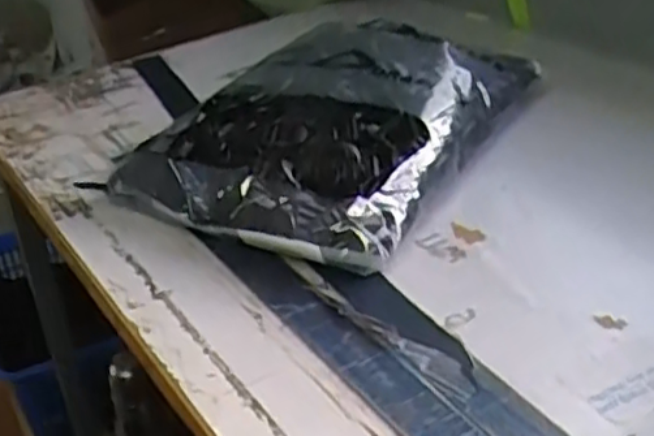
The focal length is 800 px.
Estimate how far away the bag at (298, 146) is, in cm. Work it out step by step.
Edges: (107, 190), (538, 66)
Actual size ≈ 41.8 cm
Size in pixels = sqrt((538 - 107)^2 + (190 - 66)^2) = 448 px
Distance = focal length * actual size / size in pixels = 800 * 41.8 / 448 = 74.6 cm
